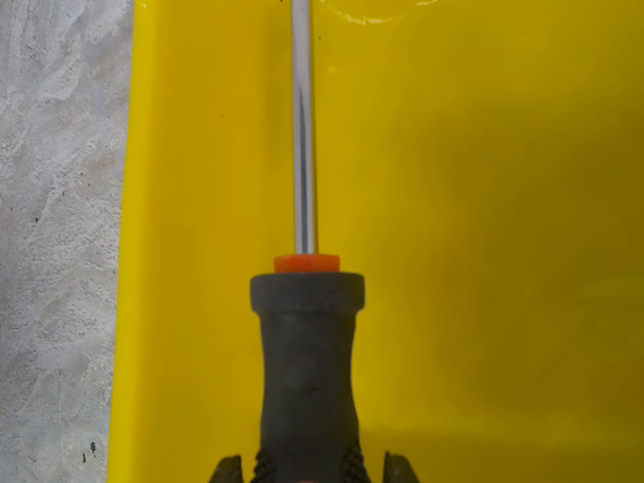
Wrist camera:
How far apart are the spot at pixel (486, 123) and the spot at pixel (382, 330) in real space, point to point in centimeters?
8.2 centimeters.

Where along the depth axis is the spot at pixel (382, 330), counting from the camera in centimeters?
16.7 centimeters.

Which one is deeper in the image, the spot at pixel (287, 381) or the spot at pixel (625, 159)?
The spot at pixel (625, 159).

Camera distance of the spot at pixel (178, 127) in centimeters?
13.9 centimeters.

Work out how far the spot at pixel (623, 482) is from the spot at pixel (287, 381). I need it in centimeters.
12.1 centimeters.

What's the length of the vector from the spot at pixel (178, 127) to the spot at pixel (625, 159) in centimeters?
14.5 centimeters.

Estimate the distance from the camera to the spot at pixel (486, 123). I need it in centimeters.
15.8 centimeters.

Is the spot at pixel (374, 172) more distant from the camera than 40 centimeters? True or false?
False.

